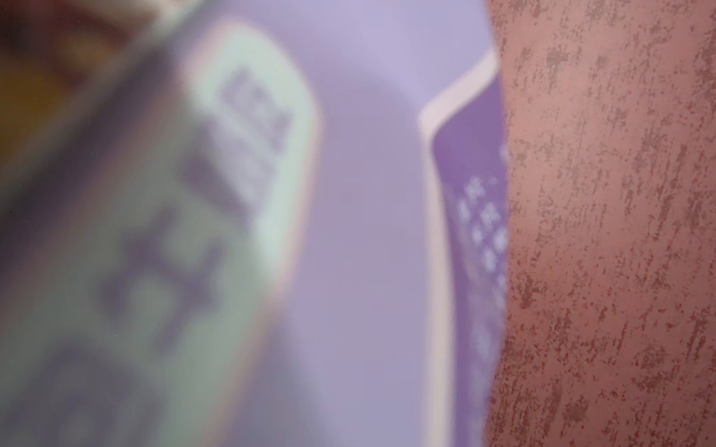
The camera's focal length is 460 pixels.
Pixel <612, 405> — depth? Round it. approx. 72 cm
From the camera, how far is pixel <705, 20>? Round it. approx. 55 cm
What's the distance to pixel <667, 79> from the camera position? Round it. approx. 57 cm
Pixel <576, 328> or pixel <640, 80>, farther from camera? pixel <576, 328>
